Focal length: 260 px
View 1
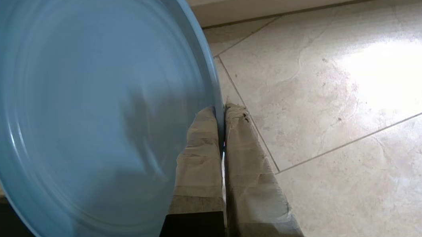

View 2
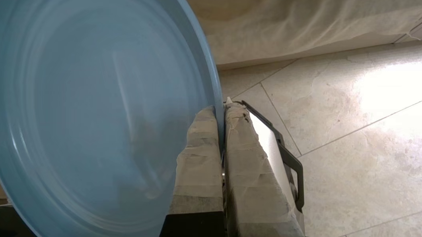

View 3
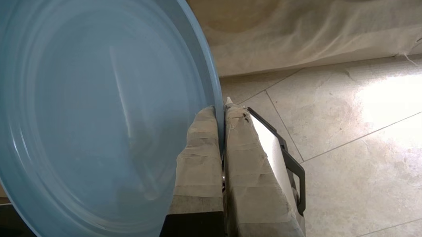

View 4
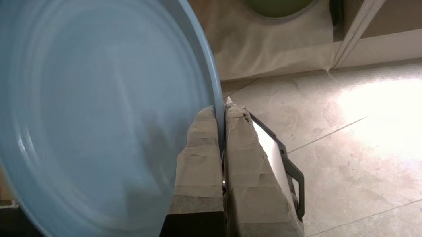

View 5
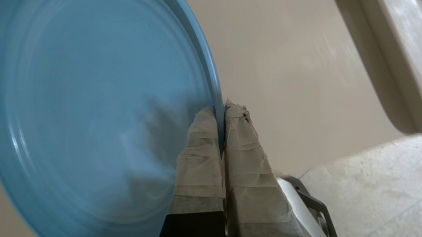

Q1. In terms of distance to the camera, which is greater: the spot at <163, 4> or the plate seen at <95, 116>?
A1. plate seen at <95, 116>

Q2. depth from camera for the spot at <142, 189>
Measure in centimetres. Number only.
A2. 17.9

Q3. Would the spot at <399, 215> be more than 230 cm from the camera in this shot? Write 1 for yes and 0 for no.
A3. 0

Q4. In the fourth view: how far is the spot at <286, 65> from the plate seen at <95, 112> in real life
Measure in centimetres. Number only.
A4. 64.0

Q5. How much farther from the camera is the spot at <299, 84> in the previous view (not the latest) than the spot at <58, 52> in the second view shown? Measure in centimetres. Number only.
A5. 85.3

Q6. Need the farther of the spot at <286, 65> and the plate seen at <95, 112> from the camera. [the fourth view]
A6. spot at <286, 65>

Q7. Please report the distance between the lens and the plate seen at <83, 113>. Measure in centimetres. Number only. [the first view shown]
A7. 18.5

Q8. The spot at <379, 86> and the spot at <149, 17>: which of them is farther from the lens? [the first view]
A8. spot at <379, 86>

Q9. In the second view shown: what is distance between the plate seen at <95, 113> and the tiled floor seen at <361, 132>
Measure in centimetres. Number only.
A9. 96.1

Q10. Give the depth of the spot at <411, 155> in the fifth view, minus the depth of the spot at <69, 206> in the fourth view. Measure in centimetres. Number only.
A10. 74.1

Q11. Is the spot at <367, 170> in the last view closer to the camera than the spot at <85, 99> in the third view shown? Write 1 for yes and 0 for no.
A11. 0

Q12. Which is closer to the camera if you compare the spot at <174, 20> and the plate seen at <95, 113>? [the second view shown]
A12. spot at <174, 20>

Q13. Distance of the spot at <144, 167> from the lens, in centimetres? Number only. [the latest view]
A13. 17.8

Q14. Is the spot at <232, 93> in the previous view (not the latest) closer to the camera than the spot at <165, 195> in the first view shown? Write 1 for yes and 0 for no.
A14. 0

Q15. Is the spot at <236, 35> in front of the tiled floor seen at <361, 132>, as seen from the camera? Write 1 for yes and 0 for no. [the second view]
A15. 1

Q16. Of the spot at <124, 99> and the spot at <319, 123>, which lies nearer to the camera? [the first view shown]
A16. spot at <124, 99>

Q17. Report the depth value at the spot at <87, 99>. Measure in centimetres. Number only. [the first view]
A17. 18.2

